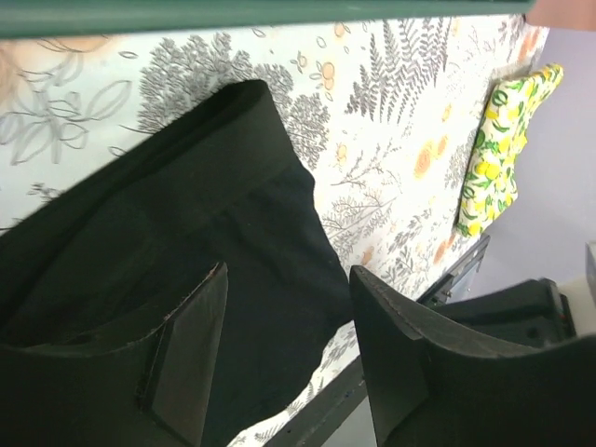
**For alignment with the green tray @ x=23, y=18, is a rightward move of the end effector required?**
No.

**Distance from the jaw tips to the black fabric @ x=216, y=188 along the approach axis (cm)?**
3.9 cm along the approach axis.

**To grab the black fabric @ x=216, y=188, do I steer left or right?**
Left!

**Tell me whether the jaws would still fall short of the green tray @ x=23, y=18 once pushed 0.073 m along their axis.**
No.

